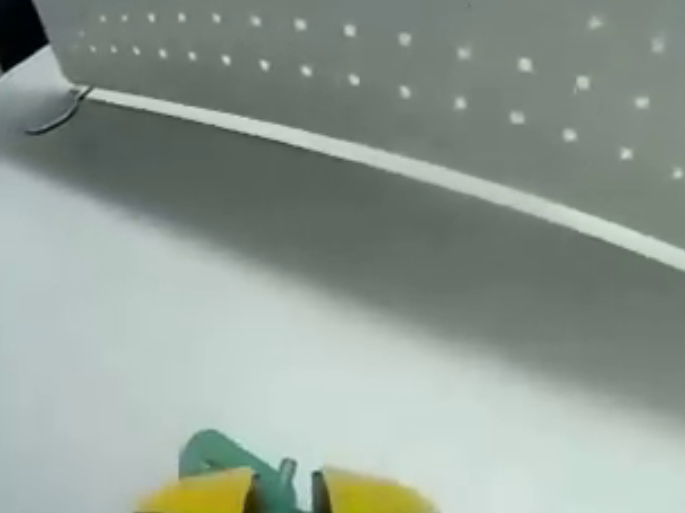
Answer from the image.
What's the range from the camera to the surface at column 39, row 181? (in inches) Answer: 10.6 in or so.
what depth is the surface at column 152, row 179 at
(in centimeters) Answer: About 25.8 cm from the camera.
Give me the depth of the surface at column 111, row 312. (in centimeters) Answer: Maybe 19.8 cm.
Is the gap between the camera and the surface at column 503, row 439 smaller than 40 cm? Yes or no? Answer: yes
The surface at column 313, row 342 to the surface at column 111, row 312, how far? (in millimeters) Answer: Straight line: 94 mm.
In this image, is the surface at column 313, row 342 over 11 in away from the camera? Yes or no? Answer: no
